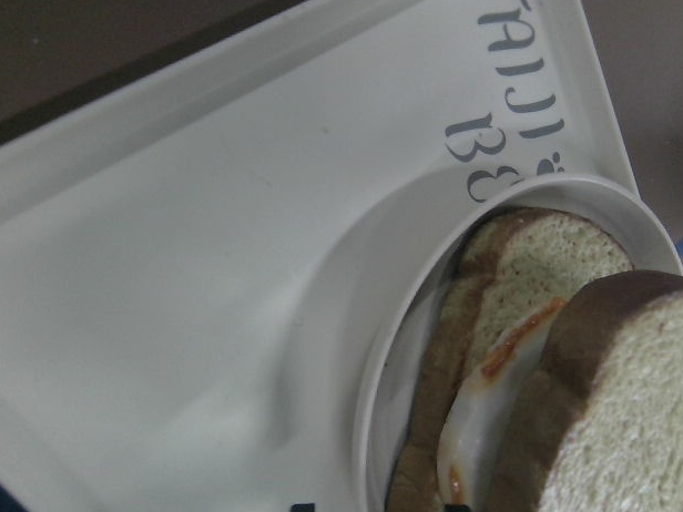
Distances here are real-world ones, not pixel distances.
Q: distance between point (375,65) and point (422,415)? 5.1 inches
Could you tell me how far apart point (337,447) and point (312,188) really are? 3.7 inches
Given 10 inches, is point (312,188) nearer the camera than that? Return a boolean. true
